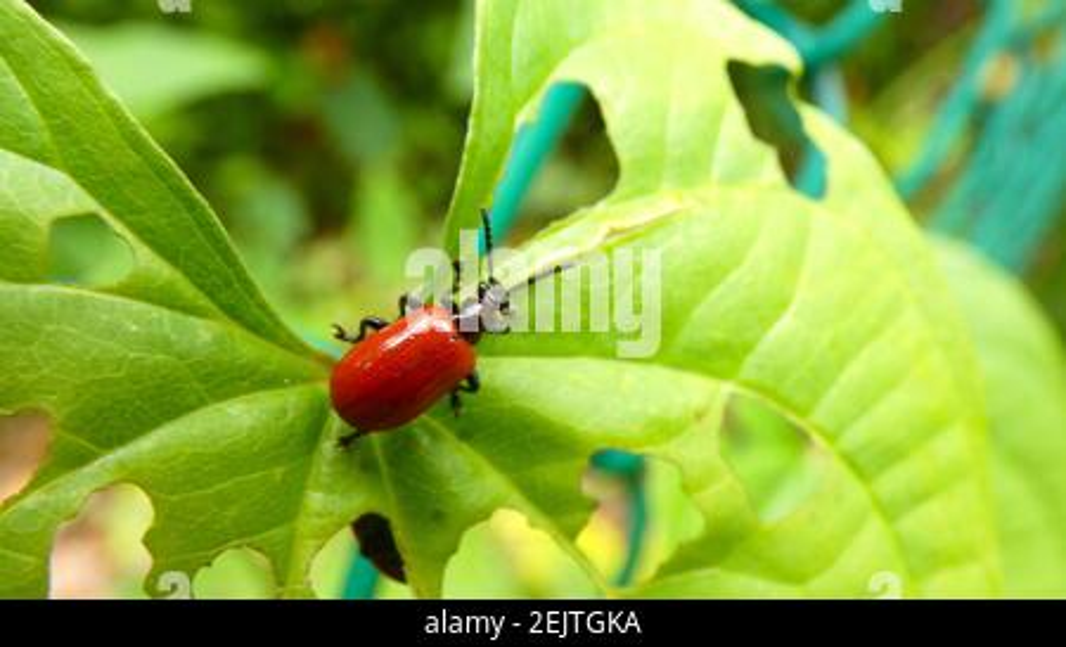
What's the range from the camera to the red beetle? (in cm) Roughly is fine. Digits only.
Answer:
8
